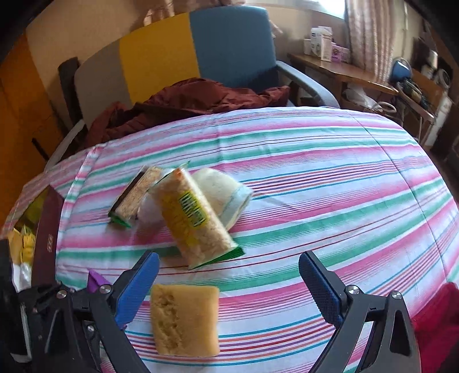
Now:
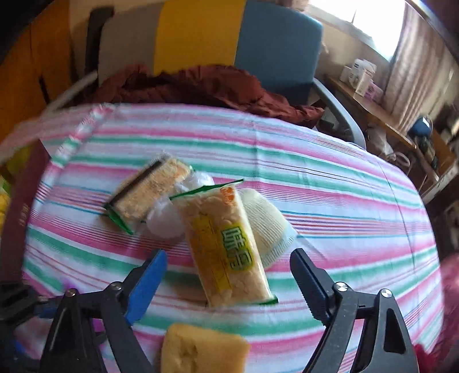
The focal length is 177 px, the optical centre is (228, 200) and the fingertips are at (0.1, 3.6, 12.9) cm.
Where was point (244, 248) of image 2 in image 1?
[197, 207]
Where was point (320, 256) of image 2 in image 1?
[290, 209]
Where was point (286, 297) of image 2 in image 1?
[261, 251]
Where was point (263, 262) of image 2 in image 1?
[221, 218]
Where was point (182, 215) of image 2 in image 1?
[155, 199]
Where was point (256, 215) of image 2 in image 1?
[208, 184]
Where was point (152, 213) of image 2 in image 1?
[139, 206]
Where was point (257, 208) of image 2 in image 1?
[208, 179]
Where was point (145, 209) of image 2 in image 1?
[136, 207]
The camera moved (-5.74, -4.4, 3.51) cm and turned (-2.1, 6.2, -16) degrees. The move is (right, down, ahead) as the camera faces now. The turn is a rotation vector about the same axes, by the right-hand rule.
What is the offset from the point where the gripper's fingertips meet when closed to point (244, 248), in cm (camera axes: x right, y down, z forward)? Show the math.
In image 1: (197, 207)
Lens distortion: small
With the camera's turn undone = (197, 207) rotated by (2.1, -6.2, 16) degrees = (177, 189)
Parallax in x = 177 − 244 = -67 px
Pixels from centre = 177 − 228 = -51 px
Depth = (focal length × move right − pixels from centre × move ahead) ÷ parallax = (177 × (-5.74) − (-51) × 3.51) ÷ (-67) = (-1015.98 − (-179.01)) ÷ (-67) = -836.97 ÷ (-67) = 12.5 cm
Right of the camera = (x − centre x) × depth ÷ focal length = (244 − 228) × 12.5 ÷ 177 = 1.1 cm
Down from the camera = (y − centre y) × depth ÷ focal length = (248 − 200) × 12.5 ÷ 177 = 3.4 cm
From the fingertips = (right, down, depth) − fingertips = (1.1, 3.4, 12.5) − (0.1, 3.6, 12.9) = (1.0, -0.2, -0.4) cm
If I closed now, would that point be between the fingertips? yes
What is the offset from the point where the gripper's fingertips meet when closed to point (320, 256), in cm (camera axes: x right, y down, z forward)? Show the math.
In image 1: (290, 209)
Lens distortion: too large to triangulate
Depth by eye ≈ 17.5 cm
Right of the camera ≈ 10.4 cm
Down from the camera ≈ 6.4 cm
From the fingertips = (right, down, depth) − fingertips = (10.4, 6.4, 17.5) − (0.1, 3.6, 12.9) = (10.3, 2.8, 4.6) cm
If I closed now, would that point be between the fingertips? no
